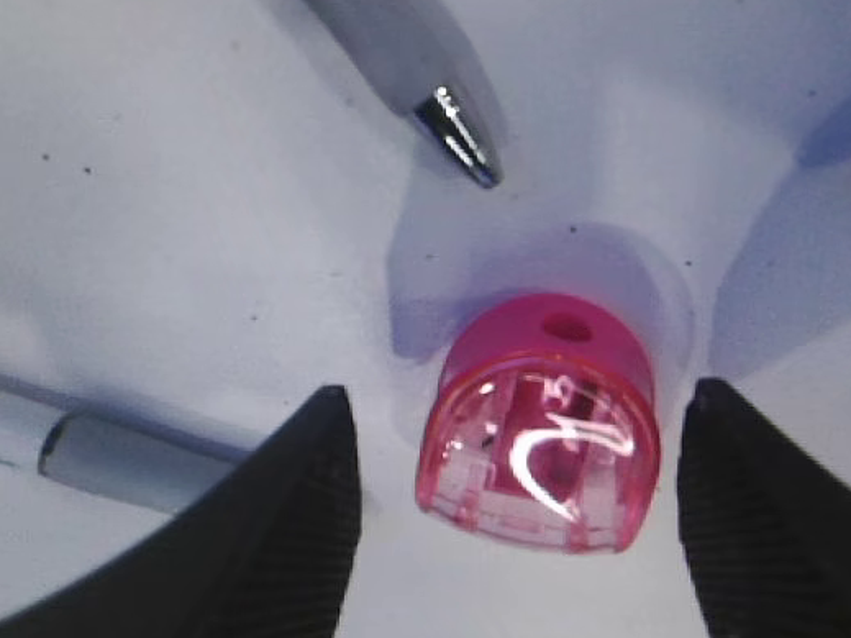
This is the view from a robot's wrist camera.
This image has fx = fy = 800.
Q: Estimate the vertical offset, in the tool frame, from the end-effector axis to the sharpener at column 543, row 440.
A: Down: 4 mm
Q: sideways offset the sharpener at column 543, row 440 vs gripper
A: Right: 4 mm
